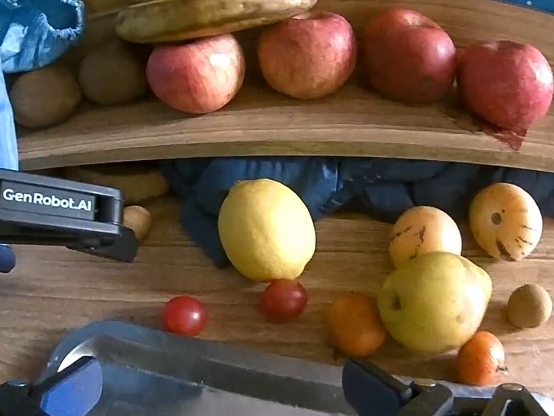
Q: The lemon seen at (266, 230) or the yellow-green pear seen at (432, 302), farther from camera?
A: lemon
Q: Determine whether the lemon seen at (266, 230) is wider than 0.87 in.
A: yes
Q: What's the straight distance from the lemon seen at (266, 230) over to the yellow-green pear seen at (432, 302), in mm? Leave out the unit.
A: 92
